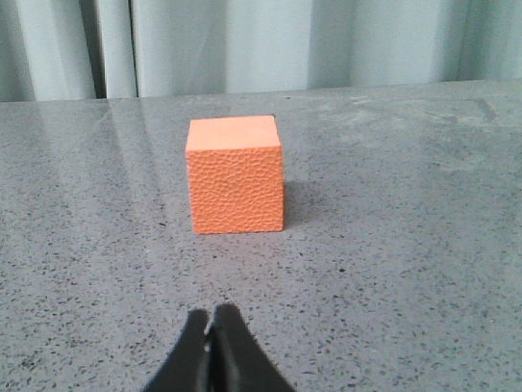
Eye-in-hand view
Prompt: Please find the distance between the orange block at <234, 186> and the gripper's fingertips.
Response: 18.6 cm

